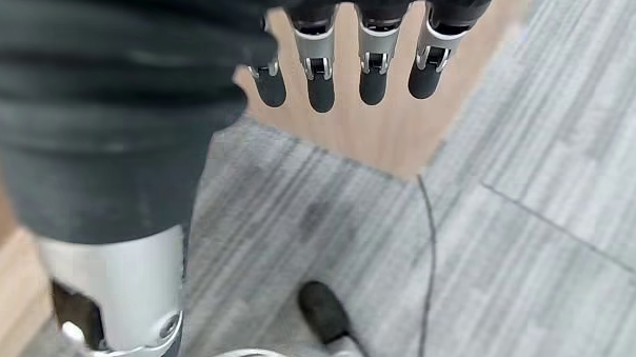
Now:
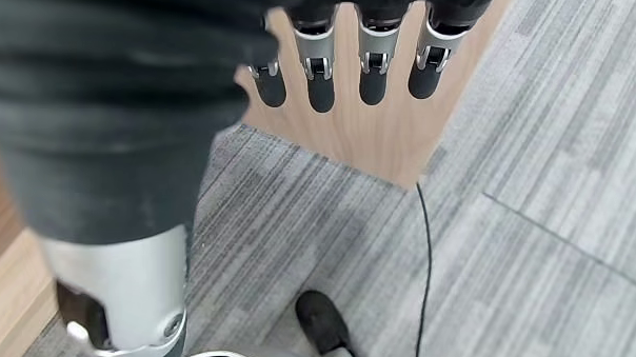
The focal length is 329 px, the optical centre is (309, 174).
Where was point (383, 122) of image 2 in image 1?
[387, 116]
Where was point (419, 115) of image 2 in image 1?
[424, 108]
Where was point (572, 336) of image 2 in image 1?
[566, 321]
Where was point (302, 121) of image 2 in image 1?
[304, 116]
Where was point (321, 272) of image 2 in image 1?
[323, 263]
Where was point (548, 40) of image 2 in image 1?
[546, 30]
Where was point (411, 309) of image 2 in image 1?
[411, 297]
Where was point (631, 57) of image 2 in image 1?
[627, 47]
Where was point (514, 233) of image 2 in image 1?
[511, 222]
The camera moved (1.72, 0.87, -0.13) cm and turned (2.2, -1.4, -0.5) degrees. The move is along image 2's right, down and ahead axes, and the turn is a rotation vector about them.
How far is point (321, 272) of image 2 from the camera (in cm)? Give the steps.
Same point in image 1: (323, 263)
Lens distortion: small
Without the rotation = (323, 263) rotated by (-2.2, 1.4, 0.5) degrees = (330, 277)
Shift in x = 330 - 321 = 9 px, too small to triangulate
Depth ≈ 61.9 cm
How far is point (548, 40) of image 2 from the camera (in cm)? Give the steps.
Same point in image 1: (546, 30)
Lens distortion: small
Without the rotation = (546, 30) rotated by (-2.2, 1.4, 0.5) degrees = (556, 44)
Shift in x = 556 - 548 = 8 px, too small to triangulate
Depth ≈ 71.5 cm
